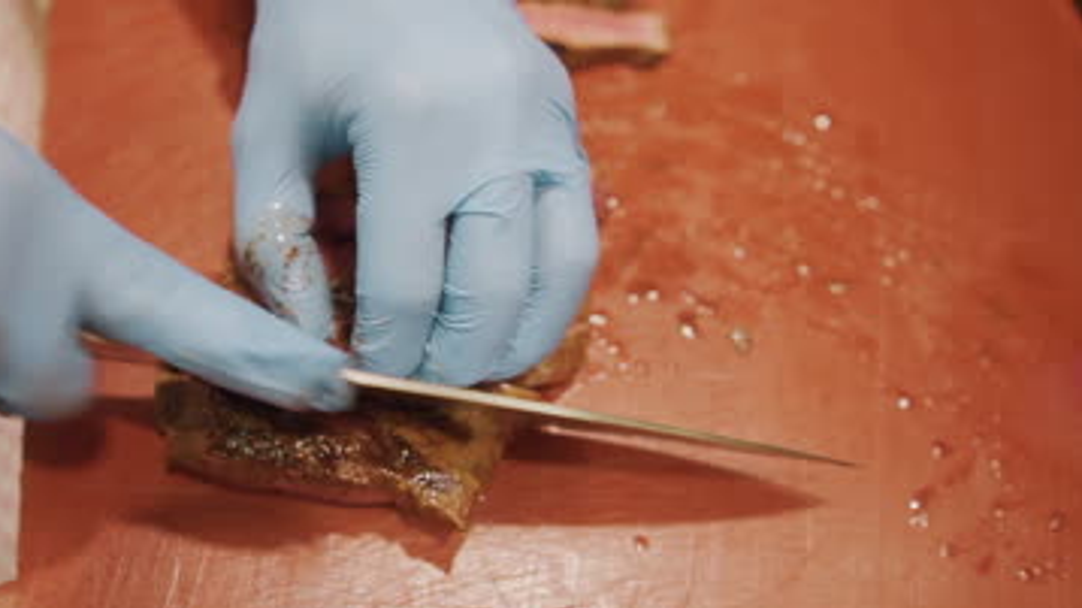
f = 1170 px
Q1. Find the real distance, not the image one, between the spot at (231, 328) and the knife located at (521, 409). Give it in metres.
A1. approx 0.082 m

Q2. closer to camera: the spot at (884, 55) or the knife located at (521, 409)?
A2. the knife located at (521, 409)

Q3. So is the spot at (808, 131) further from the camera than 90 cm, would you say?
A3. No.

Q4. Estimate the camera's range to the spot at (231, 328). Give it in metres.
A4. Close to 0.308 m.

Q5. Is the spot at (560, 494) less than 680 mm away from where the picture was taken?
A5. Yes.

